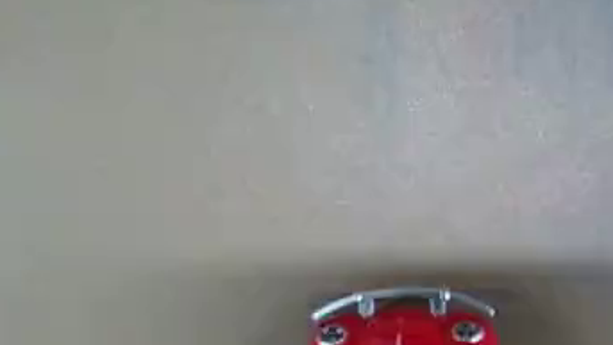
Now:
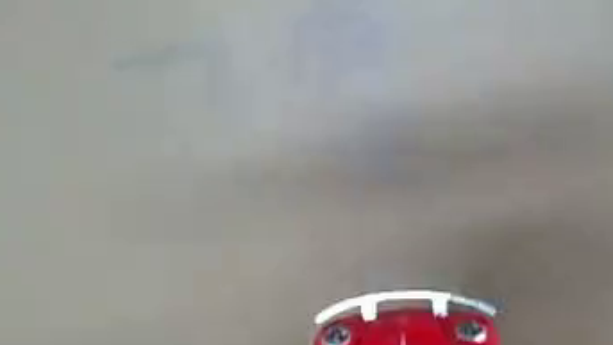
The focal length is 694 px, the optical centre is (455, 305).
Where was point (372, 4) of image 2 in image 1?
out of view
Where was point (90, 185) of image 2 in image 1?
[89, 156]
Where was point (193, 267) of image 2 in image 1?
out of view
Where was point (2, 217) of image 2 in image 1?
out of view
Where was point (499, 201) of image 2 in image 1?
out of view
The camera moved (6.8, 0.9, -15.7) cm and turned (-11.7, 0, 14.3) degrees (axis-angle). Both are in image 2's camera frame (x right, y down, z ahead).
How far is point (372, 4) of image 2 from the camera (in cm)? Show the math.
Same point in image 1: out of view, so can't triangulate
Depth ~ 29.6 cm
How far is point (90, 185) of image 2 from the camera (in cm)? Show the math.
Same point in image 1: (89, 156)
Lens distortion: small
Without the rotation = (89, 156) rotated by (11.7, 0, -14.3) degrees = (25, 104)
Disparity in y = 104 - 185 = -81 px
Pixels from centre = 104 - 305 = -201 px
Depth = (focal length * move down - pixels from centre * move ahead) / disparity = (694 * 0.9 - (-201) * (-15.7)) / (-81) = (624.6 - 3155.7) / (-81) = -2531.1 / (-81) = 31.2 cm
